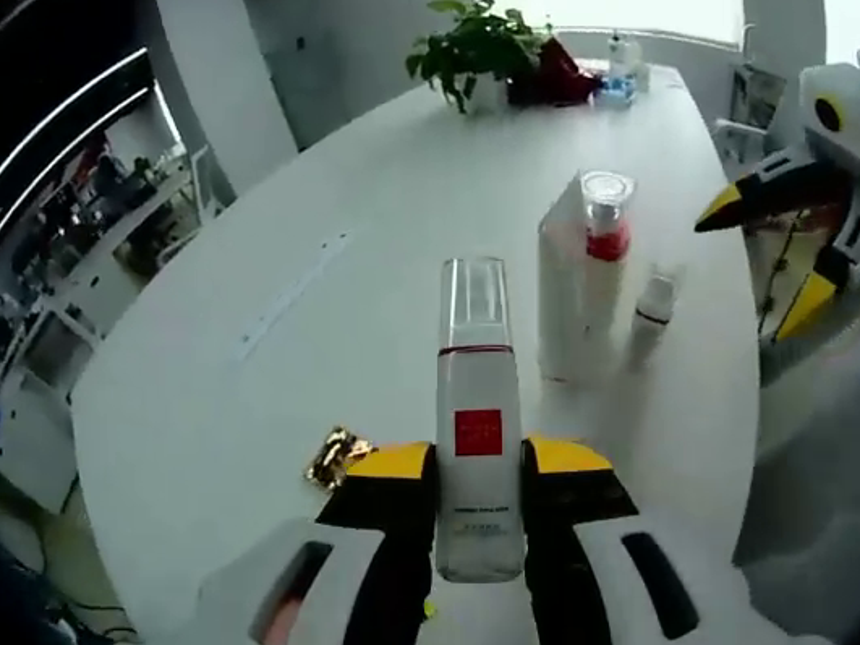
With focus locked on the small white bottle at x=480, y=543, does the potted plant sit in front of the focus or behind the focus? behind the focus
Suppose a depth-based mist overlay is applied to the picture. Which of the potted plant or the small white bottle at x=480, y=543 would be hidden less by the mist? the small white bottle
